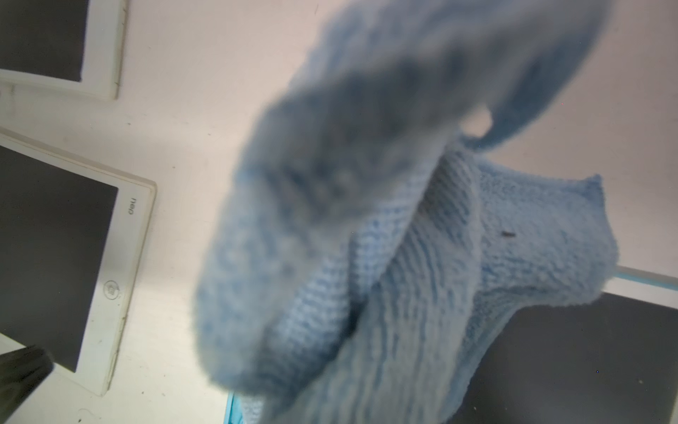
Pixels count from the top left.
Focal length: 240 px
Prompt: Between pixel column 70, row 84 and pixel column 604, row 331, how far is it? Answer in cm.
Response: 39.1 centimetres

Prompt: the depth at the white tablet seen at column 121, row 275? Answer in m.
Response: 0.177 metres

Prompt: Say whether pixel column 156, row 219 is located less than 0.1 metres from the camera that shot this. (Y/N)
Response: N

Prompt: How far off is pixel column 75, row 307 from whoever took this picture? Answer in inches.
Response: 7.2 inches

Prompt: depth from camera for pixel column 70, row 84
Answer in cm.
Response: 17.9 centimetres

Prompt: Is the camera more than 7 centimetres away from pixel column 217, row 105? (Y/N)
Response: Y

